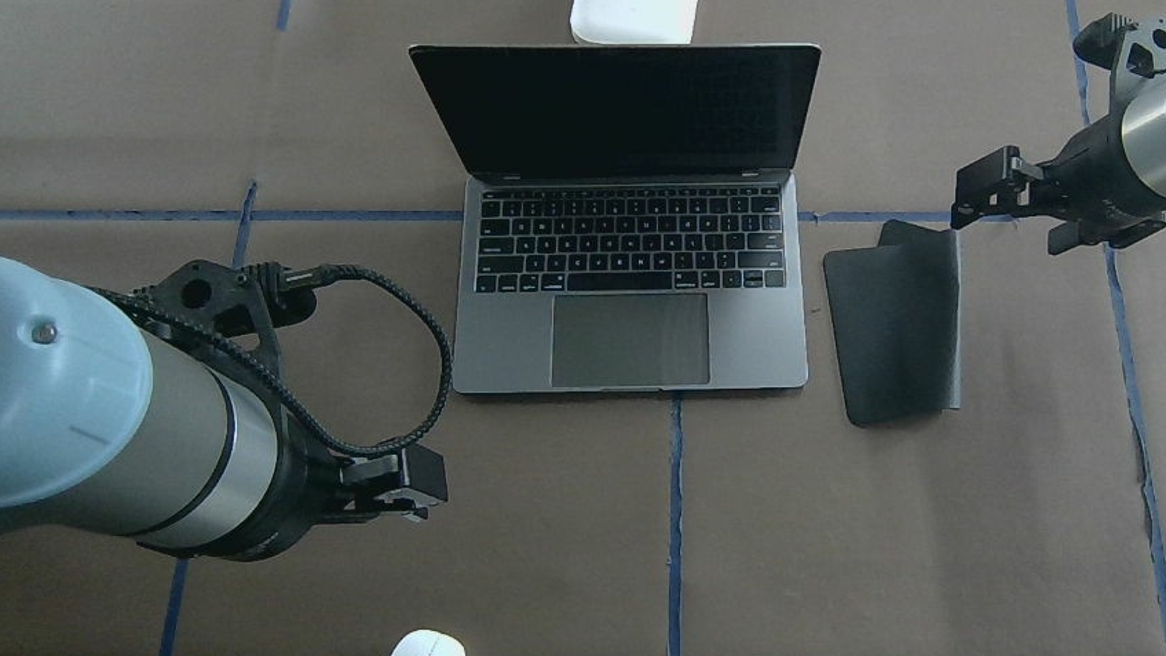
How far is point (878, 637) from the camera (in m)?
0.766
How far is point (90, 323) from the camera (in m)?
0.310
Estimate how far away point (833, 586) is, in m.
0.784
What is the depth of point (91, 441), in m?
0.309
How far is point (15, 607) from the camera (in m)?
0.767
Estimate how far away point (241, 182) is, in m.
0.901
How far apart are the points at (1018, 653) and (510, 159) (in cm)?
61.4
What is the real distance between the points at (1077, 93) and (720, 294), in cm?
41.5
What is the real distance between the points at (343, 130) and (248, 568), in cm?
41.4
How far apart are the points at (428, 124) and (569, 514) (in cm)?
40.7
